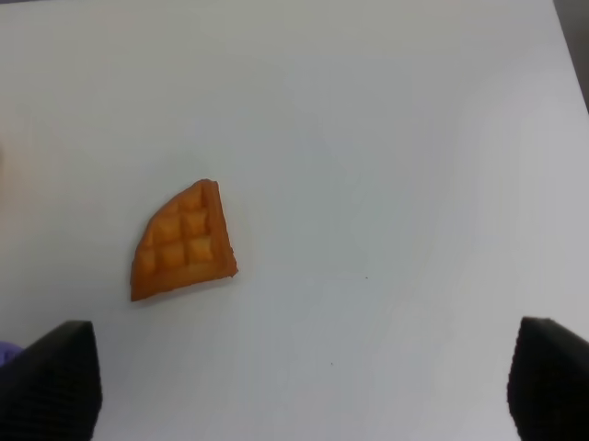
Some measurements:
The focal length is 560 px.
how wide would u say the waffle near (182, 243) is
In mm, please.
72

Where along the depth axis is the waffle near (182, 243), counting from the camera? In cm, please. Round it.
45

